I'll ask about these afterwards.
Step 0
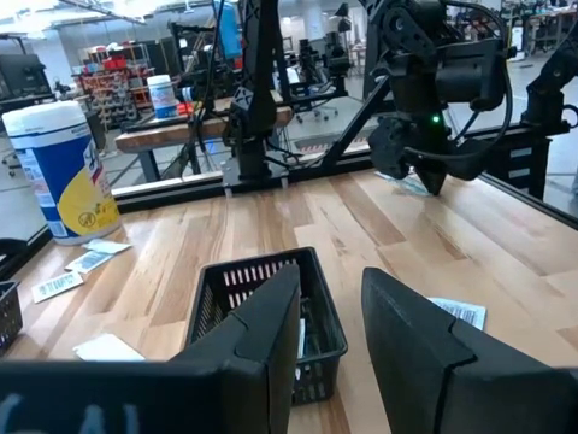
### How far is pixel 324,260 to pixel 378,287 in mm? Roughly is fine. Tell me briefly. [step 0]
From pixel 324,260 to pixel 378,287 it is 383 mm.

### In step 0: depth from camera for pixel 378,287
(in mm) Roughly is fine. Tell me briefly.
Judging by eye, pixel 378,287 is 89 mm from the camera.

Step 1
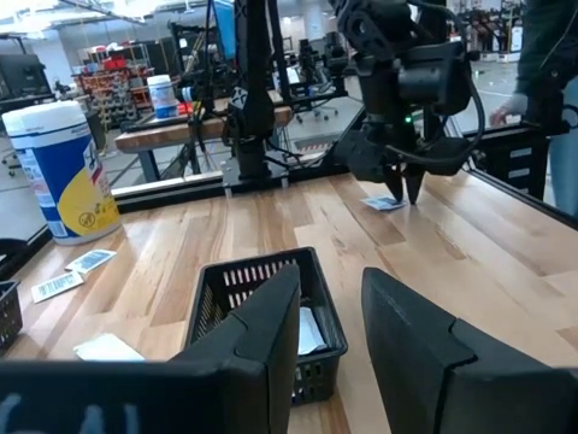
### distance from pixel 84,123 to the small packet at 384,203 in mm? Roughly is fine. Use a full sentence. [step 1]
From pixel 84,123 to the small packet at 384,203 it is 481 mm.

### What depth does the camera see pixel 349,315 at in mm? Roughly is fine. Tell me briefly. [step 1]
Looking through the camera, pixel 349,315 is about 369 mm away.

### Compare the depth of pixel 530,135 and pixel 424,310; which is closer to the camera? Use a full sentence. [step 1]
Measured from the camera, the closer of pixel 530,135 and pixel 424,310 is pixel 424,310.

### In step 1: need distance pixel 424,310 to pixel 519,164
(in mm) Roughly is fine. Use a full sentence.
Measured point to point, pixel 424,310 and pixel 519,164 are 779 mm apart.

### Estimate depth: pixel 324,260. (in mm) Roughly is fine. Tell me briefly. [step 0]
The distance from the camera to pixel 324,260 is 470 mm.

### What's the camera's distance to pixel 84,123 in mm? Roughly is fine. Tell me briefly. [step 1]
The photo places pixel 84,123 at a depth of 616 mm.

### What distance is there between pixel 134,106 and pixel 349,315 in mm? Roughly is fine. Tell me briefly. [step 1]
The distance of pixel 134,106 from pixel 349,315 is about 3990 mm.

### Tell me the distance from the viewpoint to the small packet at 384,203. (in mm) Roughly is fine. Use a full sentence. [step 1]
From the lens, the small packet at 384,203 is about 595 mm away.

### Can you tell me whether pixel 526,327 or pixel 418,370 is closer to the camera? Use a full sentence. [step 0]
Comparing pixel 526,327 with pixel 418,370, the nearer to the camera is pixel 418,370.

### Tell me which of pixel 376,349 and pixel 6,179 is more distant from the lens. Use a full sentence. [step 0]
Out of pixel 376,349 and pixel 6,179, the one further from the camera is pixel 6,179.

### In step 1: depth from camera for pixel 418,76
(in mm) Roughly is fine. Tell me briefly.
Looking through the camera, pixel 418,76 is about 418 mm away.

